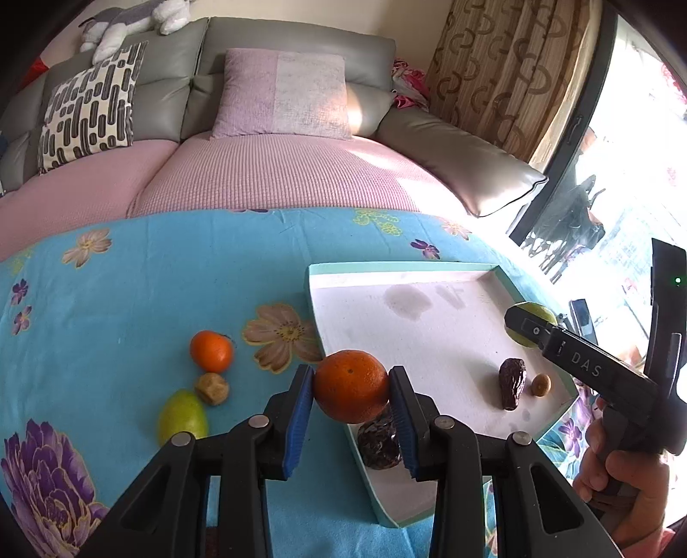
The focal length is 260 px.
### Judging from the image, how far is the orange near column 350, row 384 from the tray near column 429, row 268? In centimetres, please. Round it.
Looks like 23 cm.

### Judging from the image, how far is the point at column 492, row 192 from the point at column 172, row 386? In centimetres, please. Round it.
Looks like 73 cm.

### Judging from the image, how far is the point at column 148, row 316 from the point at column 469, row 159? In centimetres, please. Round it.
Looks like 77 cm.

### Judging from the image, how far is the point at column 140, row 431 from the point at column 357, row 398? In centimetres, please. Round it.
Looks like 17 cm.

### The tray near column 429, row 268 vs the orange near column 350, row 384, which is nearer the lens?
the orange

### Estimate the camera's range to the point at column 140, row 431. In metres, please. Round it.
Around 0.13 m.

